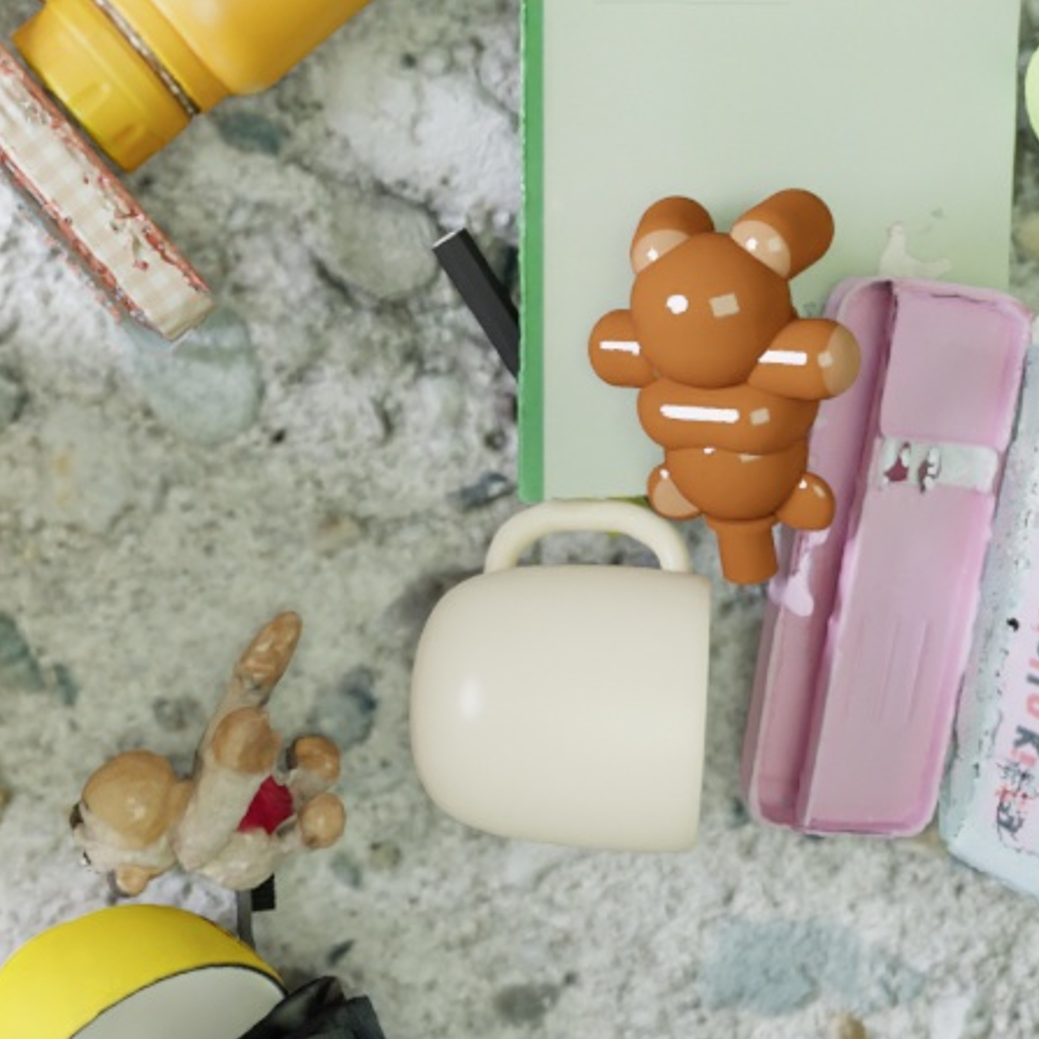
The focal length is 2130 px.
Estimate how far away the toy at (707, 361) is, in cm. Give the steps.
Endpoints: (759, 202), (759, 585)
Actual size ~ 12.7 cm
Size in pixels = 585 - 202 = 383 px
Distance = focal length * actual size / size in pixels = 2130 * 12.7 / 383 = 70.6 cm
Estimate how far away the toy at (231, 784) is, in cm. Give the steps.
Endpoints: (70, 826), (302, 626)
Actual size ~ 10.6 cm
Size in pixels = sqrt((302 - 70)**2 + (826 - 626)**2) = 306 px
Distance = focal length * actual size / size in pixels = 2130 * 10.6 / 306 = 73.8 cm
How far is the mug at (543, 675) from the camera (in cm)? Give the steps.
Endpoints: (563, 503), (563, 848)
Actual size ~ 11.9 cm
Size in pixels = 848 - 503 = 345 px
Distance = focal length * actual size / size in pixels = 2130 * 11.9 / 345 = 73.5 cm
